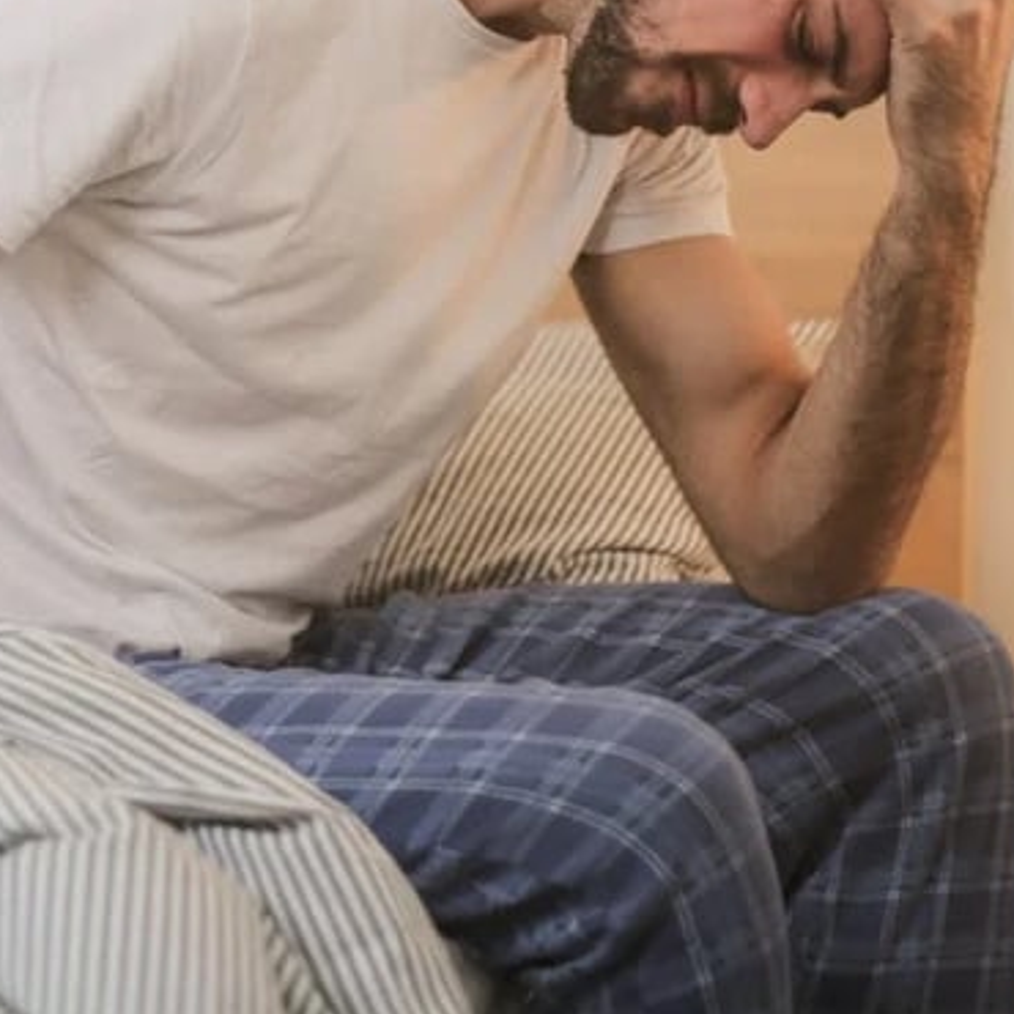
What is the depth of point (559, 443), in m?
1.952
